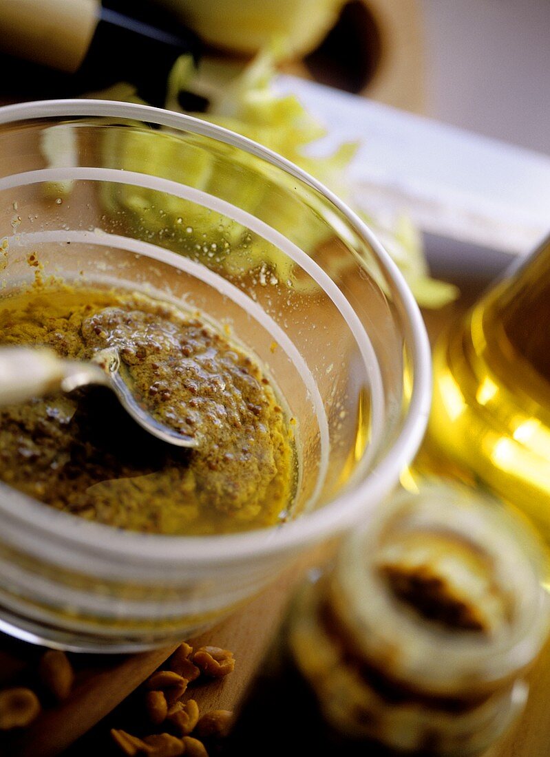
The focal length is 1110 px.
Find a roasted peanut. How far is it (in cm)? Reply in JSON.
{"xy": [56, 674], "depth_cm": 28.1}
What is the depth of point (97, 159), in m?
0.327
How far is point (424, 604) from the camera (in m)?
0.267
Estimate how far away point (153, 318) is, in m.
0.353
